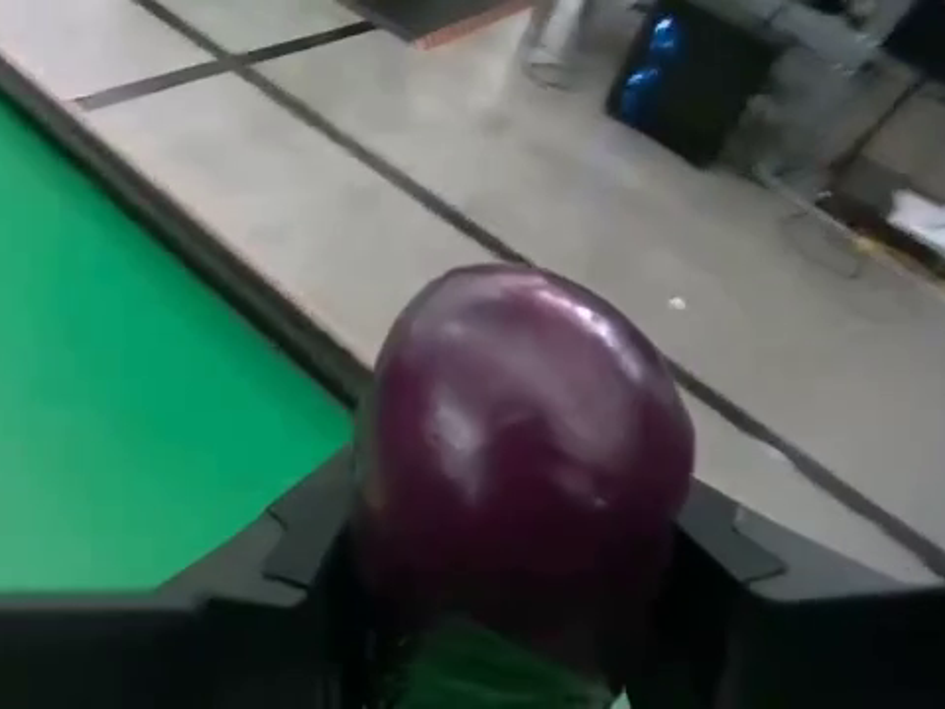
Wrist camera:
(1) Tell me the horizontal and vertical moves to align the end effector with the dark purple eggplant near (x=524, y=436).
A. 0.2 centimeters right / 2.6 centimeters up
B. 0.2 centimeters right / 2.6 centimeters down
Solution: A.
